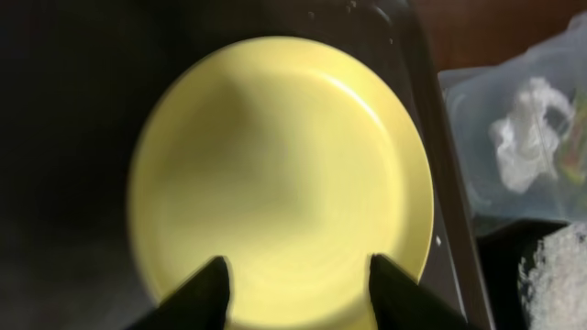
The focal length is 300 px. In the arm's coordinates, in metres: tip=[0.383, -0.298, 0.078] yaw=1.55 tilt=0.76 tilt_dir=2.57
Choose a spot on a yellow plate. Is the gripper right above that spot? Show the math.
Yellow plate: at (282, 183)
Where the gripper would land: (232, 248)
Gap right in the image ≈ 0.028 m
Gap up in the image ≈ 0.037 m
Image right, in the arm's axes = (cos(yaw), sin(yaw)) = (cos(1.55), sin(1.55)) = (0.021, 1.000)
Image up, in the arm's axes = (-sin(yaw), cos(yaw)) = (-1.000, 0.021)
Move = gap right · image right + gap up · image up = 0.028 · (0.021, 1.000) + 0.037 · (-1.000, 0.021) = (-0.036, 0.029) m
Goal = tip + move = (0.383, -0.298) + (-0.036, 0.029) = (0.347, -0.269) m
Distance to move = √((-0.036)² + 0.029²) = 0.046 m
Lined up (within 0.02 m)? 0.046 ≥ 0.02, so no
